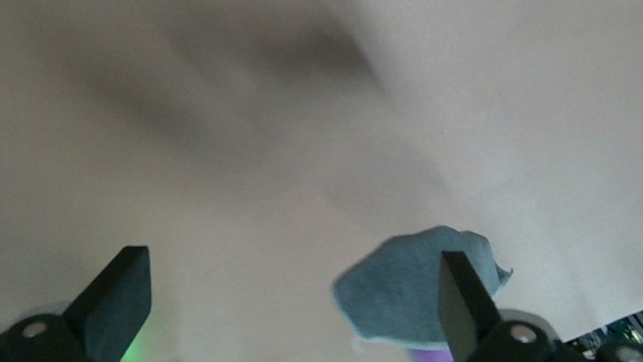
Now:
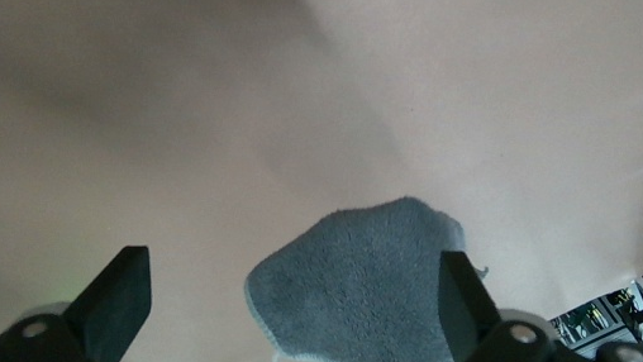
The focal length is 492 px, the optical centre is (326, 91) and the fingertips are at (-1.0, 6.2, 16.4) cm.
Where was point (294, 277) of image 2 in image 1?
[365, 284]
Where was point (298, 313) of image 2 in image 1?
[369, 308]
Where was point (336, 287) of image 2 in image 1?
[395, 289]
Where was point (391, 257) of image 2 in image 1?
[431, 268]
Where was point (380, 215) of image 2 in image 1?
[422, 239]
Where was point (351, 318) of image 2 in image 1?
[407, 309]
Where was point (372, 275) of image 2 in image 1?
[419, 280]
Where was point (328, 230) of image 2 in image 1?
[387, 251]
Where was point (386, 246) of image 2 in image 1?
[428, 260]
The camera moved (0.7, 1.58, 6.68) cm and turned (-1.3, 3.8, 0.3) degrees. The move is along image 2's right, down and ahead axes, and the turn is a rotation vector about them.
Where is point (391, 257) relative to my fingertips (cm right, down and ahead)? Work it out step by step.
Same point in image 1: (431, 268)
Lens distortion: small
Corrected for the turn = (431, 268) rotated by (1.3, -3.8, -0.3) degrees = (398, 253)
Shift in x = 398 − 391 = 7 px, too small to triangulate
Depth by eye ≈ 22.8 cm
Right of the camera = (x − centre x) × depth / focal length = (391 − 326) × 22.8 / 492 = 3.0 cm
Down from the camera = (y − centre y) × depth / focal length = (257 − 91) × 22.8 / 492 = 7.7 cm
From the fingertips = (right, down, depth) − fingertips = (3.0, 7.7, 22.8) − (-1.0, 6.2, 16.4) = (4.0, 1.5, 6.4) cm
Between the fingers? no
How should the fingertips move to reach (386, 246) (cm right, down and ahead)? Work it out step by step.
Same point in image 1: (428, 260)
Lens distortion: small
Corrected for the turn = (428, 260) rotated by (1.3, -3.8, -0.3) degrees = (395, 245)
Shift in x = 395 − 386 = 9 px, too small to triangulate
Depth by eye ≈ 23.2 cm
Right of the camera = (x − centre x) × depth / focal length = (386 − 326) × 23.2 / 492 = 2.8 cm
Down from the camera = (y − centre y) × depth / focal length = (246 − 91) × 23.2 / 492 = 7.3 cm
From the fingertips = (right, down, depth) − fingertips = (2.8, 7.3, 23.2) − (-1.0, 6.2, 16.4) = (3.8, 1.1, 6.8) cm
Between the fingers? no
